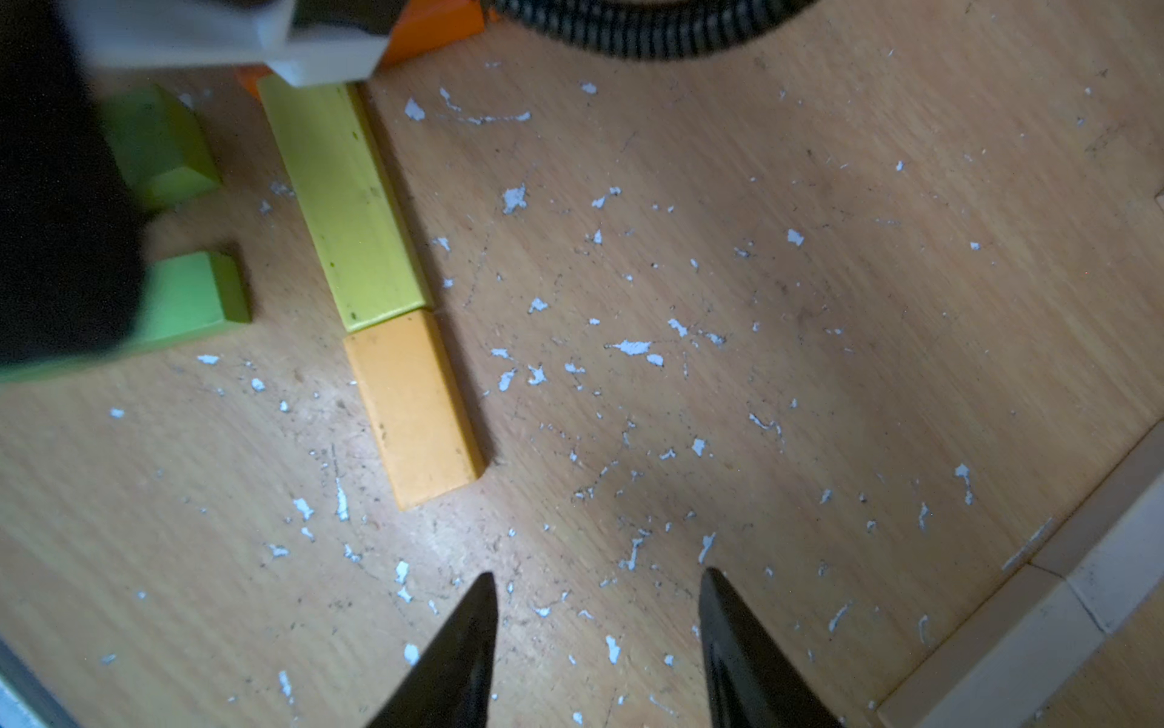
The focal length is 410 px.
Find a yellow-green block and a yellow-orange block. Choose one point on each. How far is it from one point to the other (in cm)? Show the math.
Yellow-green block: pixel (317, 117), depth ≈ 14.4 cm
Yellow-orange block: pixel (430, 456), depth ≈ 14.1 cm
Difference in the image plane ≈ 11.8 cm
Depth difference = 14.4 - 14.1 = 0.3 cm
Straight-line distance = √(difference in the image plane² + depth difference²) = √(11.8² + 0.3²) = 11.8 cm
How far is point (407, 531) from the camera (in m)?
0.154
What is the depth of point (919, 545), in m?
0.171
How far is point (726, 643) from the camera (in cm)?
7.5
